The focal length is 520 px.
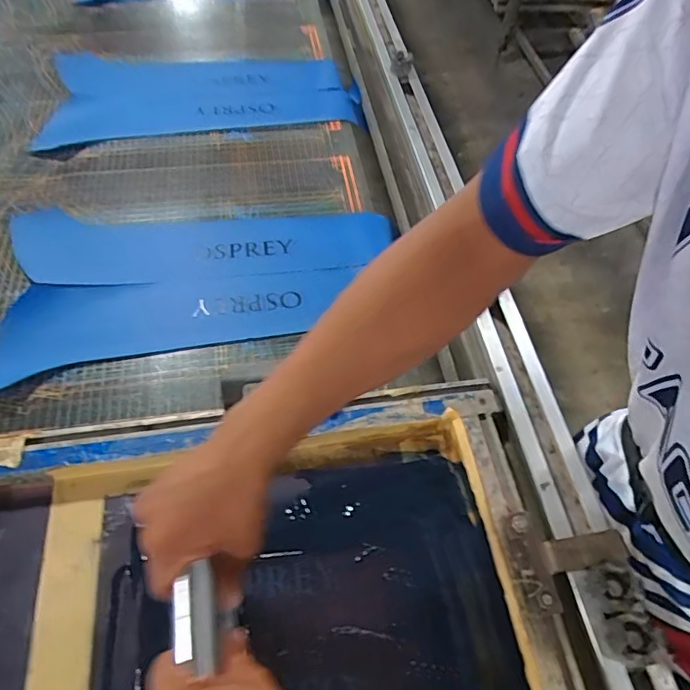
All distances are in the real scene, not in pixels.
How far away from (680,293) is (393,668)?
0.339 metres

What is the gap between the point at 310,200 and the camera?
2.260 ft

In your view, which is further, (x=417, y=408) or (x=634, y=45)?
(x=417, y=408)

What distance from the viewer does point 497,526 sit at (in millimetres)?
443

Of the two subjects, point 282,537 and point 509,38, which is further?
point 509,38

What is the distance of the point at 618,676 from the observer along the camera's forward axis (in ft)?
1.311

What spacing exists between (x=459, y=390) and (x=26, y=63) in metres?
0.903

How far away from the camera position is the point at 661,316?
0.299 metres

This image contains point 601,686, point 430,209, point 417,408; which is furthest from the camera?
point 430,209

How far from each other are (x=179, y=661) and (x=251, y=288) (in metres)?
0.386

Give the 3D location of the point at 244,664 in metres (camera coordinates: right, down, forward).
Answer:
(-0.064, 0.204, 0.331)

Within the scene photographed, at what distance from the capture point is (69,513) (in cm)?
45.6

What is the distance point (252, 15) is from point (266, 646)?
1007 mm

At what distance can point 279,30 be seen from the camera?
0.918 m

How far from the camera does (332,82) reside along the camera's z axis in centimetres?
85.3

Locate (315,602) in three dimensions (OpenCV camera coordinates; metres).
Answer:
(-0.025, 0.213, 0.430)

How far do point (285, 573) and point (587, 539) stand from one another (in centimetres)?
25.2

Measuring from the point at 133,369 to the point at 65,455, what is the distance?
113 mm

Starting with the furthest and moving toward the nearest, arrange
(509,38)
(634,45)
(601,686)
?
(509,38), (601,686), (634,45)

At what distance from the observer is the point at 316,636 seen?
416mm

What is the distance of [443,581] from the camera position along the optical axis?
1.452 feet

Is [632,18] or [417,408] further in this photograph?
[417,408]

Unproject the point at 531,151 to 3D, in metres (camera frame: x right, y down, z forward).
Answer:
(0.098, -0.102, 0.273)
